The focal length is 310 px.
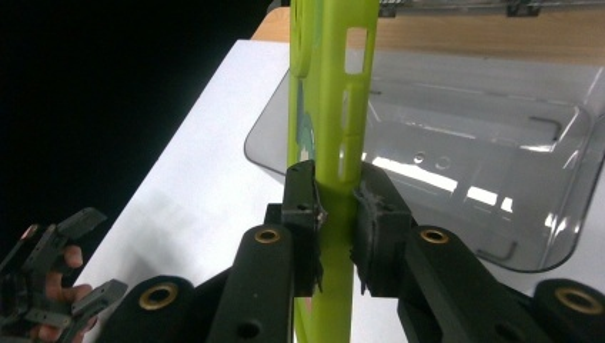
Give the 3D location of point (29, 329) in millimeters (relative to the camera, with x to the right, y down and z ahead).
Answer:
(-243, 141, 275)

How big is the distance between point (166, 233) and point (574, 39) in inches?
19.49

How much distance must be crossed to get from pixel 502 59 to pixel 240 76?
1.166 feet

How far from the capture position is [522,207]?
0.785 ft

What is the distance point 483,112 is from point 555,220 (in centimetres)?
11.0

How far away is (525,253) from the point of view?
0.743 ft

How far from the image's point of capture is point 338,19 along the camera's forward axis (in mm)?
74

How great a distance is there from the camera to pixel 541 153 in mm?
249

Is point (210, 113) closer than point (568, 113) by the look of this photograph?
No

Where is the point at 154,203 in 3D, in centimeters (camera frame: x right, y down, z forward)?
(-22.0, 4.9, 46.2)

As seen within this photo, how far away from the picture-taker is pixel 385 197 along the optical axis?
81 mm

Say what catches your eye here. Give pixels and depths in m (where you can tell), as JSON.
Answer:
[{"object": "green phone case", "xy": [330, 107], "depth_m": 0.082}, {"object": "clear box", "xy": [500, 142]}]

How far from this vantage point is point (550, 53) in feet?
0.910

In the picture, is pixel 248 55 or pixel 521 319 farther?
pixel 248 55

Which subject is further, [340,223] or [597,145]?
[597,145]

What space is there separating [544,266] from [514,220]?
0.120ft

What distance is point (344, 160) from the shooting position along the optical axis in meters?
0.086

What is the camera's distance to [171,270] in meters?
0.388
